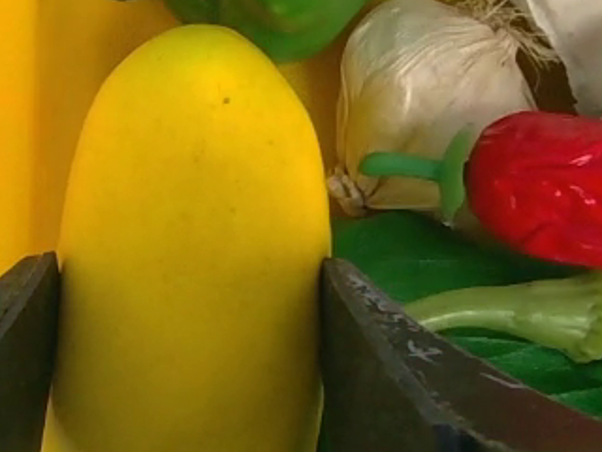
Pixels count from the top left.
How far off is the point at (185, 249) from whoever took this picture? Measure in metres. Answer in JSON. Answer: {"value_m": 0.128}
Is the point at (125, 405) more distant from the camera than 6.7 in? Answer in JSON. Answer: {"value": false}
